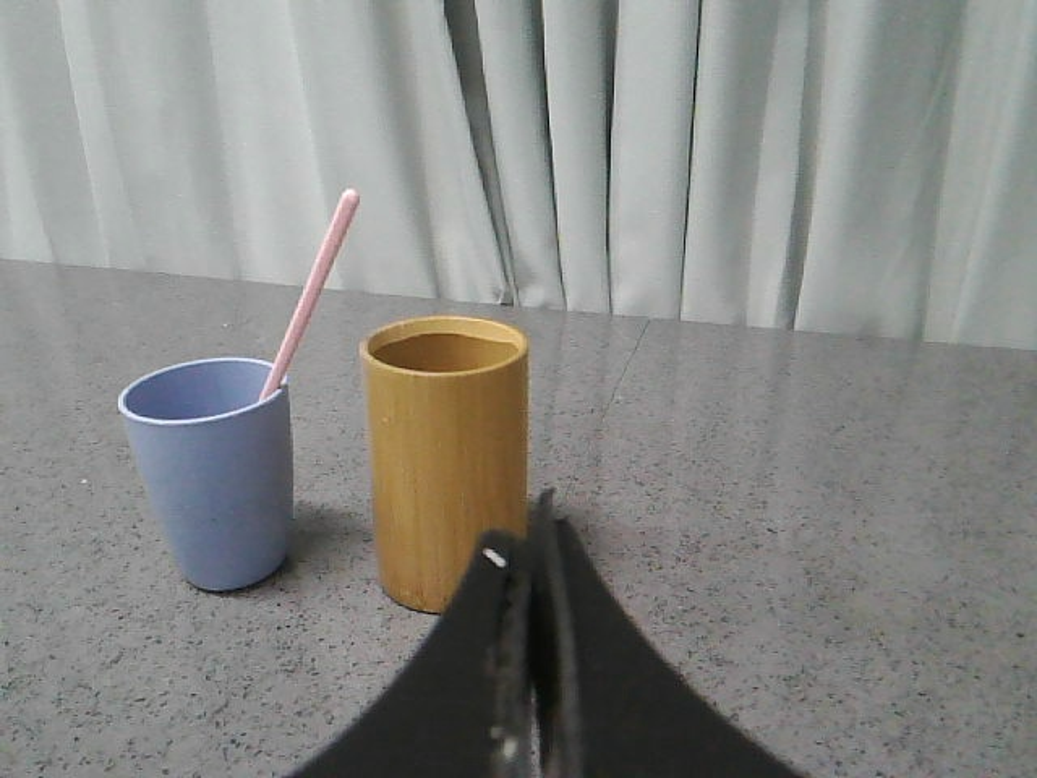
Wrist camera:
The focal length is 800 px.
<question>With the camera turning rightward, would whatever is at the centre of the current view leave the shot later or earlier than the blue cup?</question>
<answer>Later</answer>
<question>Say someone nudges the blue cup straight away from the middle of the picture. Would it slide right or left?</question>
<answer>Left</answer>
